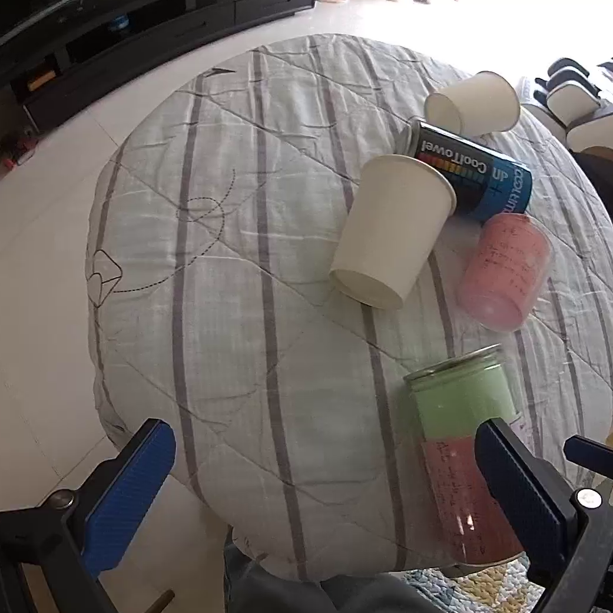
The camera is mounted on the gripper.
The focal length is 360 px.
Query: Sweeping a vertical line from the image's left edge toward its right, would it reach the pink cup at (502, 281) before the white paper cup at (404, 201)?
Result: no
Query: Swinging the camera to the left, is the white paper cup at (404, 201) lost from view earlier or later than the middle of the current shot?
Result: earlier
